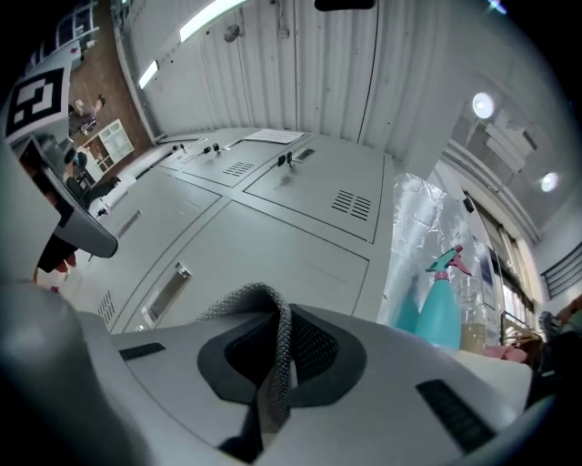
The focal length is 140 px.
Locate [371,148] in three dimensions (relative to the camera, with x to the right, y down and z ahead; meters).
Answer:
(0.303, -0.326, 0.421)

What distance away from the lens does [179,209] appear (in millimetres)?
252

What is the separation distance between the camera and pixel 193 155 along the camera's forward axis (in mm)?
439

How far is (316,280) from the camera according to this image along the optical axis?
0.553ft

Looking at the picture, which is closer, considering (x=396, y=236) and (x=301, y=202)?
(x=301, y=202)

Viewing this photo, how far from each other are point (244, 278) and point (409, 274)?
13.25 inches

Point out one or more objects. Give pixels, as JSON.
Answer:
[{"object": "grey cloth", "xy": [284, 349]}]

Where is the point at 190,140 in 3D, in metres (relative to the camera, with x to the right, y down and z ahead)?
(-2.041, -1.952, 2.112)

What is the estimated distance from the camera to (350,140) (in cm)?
127.7

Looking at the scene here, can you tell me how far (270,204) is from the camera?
0.815 feet

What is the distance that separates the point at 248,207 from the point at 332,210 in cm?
15.1

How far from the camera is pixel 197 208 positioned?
250 mm

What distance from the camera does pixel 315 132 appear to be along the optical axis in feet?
4.552

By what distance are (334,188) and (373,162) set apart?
22.0cm

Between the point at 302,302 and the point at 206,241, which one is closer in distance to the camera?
the point at 302,302

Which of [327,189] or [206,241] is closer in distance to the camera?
[206,241]

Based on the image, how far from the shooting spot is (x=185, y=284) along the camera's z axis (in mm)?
164

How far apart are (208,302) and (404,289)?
0.351 m
